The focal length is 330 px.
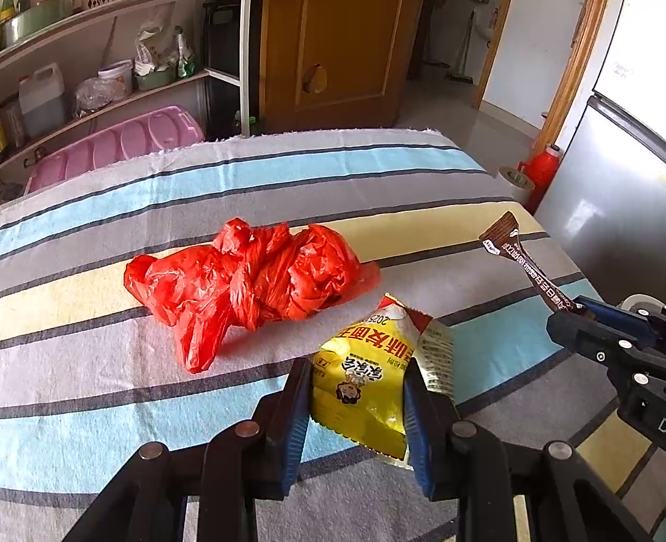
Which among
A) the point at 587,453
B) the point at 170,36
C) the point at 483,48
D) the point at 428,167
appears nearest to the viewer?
the point at 587,453

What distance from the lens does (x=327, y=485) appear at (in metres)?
0.118

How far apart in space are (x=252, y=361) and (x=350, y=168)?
0.200 metres

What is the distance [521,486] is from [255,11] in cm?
121.5

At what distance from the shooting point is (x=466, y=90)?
260.3 centimetres

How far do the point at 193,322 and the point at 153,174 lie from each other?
202 mm

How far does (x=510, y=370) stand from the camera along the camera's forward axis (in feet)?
0.527

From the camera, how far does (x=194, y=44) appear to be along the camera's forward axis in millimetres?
913

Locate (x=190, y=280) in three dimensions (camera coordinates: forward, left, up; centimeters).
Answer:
(13.9, 6.5, -0.4)

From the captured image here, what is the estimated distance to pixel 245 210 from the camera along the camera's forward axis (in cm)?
23.5

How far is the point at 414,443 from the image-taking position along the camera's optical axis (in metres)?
0.079

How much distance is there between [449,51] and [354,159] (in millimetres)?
3465

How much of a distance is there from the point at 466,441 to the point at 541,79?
255.2 centimetres

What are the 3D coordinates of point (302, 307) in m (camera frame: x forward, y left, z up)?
(0.146, 0.014, -0.016)

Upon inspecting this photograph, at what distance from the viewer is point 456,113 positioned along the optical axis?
200.8 cm

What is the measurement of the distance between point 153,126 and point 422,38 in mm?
2640

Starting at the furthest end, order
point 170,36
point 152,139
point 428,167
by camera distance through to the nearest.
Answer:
1. point 170,36
2. point 152,139
3. point 428,167

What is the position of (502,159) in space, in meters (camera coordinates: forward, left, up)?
(1.591, -0.948, 0.646)

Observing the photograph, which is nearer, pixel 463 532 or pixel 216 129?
pixel 463 532

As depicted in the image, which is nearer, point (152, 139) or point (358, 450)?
point (358, 450)

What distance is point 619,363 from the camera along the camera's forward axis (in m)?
0.095

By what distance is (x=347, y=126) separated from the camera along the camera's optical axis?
138.6 centimetres

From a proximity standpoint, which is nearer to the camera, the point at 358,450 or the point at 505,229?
the point at 358,450
